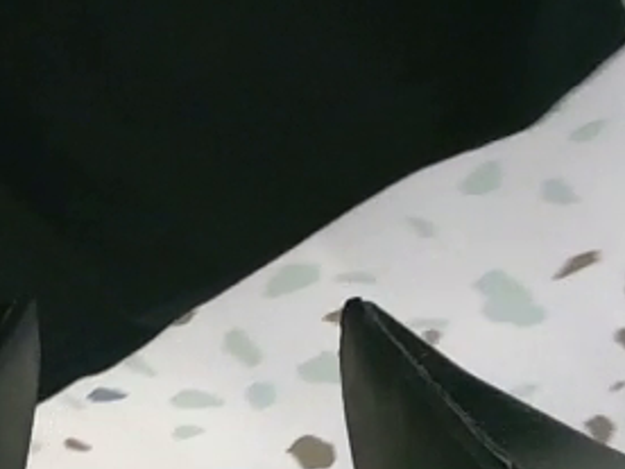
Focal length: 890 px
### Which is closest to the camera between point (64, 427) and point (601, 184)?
Point (601, 184)

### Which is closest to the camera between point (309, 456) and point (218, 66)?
Point (218, 66)

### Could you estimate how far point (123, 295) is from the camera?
23.9 centimetres

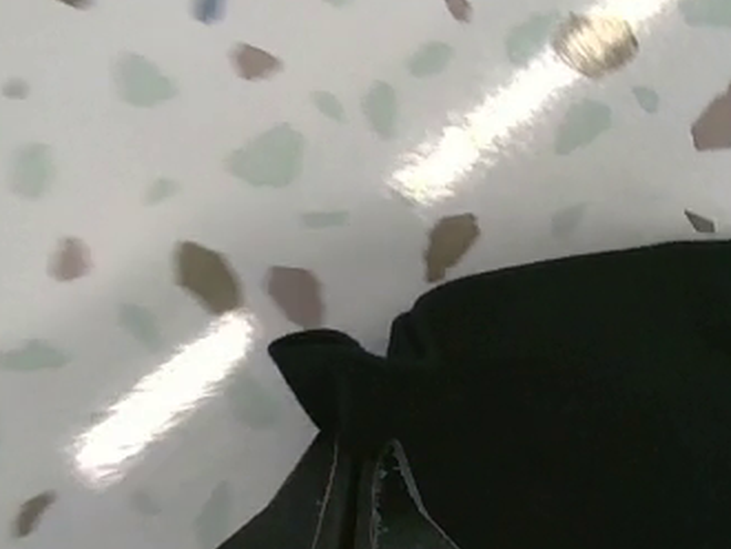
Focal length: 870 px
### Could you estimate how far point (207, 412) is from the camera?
21.9 centimetres

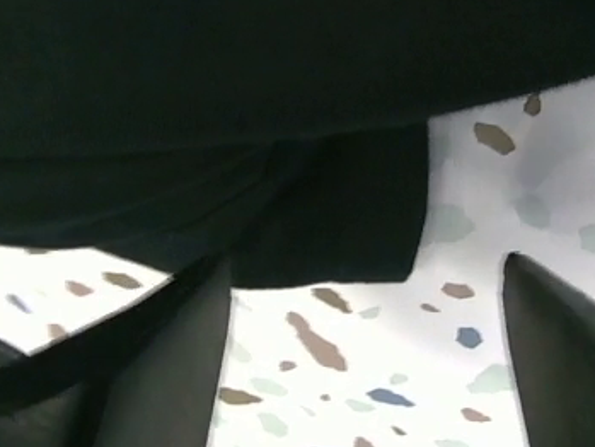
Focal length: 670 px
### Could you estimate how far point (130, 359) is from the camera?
9.1 centimetres

